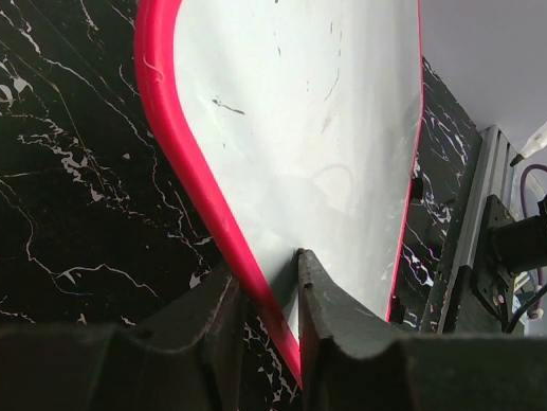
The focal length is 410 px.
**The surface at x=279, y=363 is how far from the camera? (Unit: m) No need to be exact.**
Its depth is about 0.29 m.

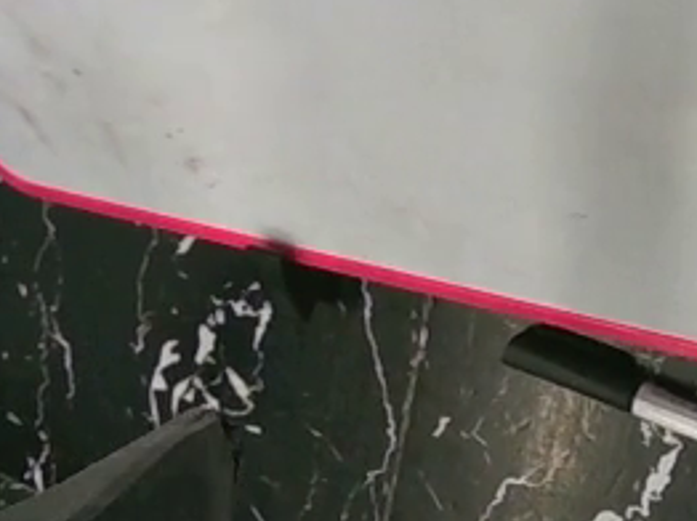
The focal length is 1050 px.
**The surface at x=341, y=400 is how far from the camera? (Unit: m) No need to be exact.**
Its depth is about 0.36 m.

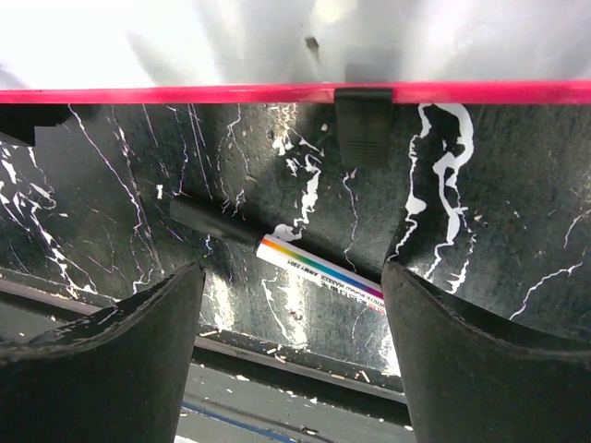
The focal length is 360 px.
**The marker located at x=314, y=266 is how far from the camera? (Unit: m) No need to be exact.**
Its depth is about 0.16 m.

